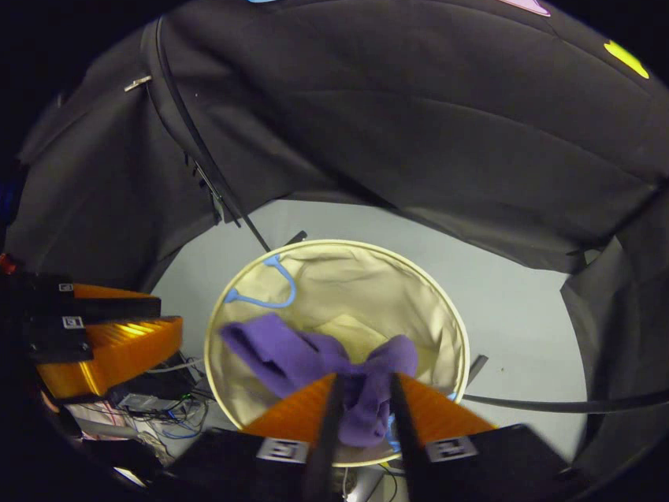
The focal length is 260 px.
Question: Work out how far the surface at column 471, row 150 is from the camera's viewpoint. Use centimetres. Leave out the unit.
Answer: 53.2

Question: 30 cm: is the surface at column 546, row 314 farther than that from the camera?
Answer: Yes

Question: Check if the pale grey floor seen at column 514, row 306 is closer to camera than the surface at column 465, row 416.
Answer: No

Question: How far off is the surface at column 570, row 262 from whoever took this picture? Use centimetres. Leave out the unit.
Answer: 62.8

